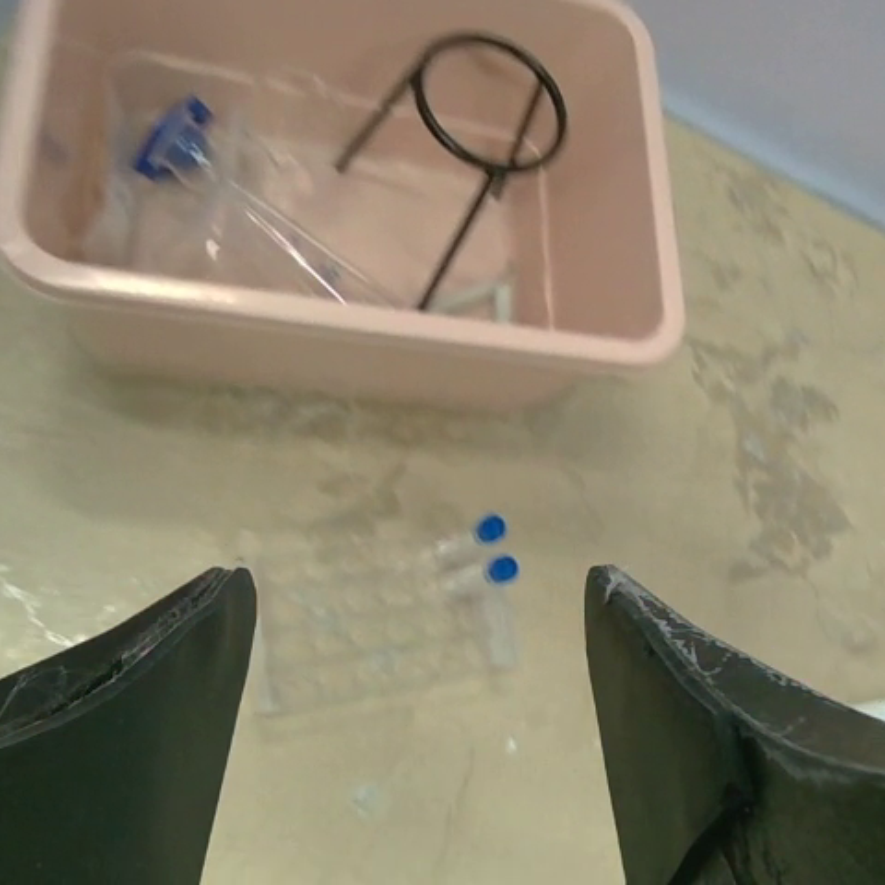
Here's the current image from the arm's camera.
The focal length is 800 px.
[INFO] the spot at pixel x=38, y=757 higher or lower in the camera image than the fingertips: Lower.
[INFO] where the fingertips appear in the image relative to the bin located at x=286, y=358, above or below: Below.
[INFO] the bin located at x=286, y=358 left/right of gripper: Left.
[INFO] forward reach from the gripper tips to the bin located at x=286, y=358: 209 millimeters.
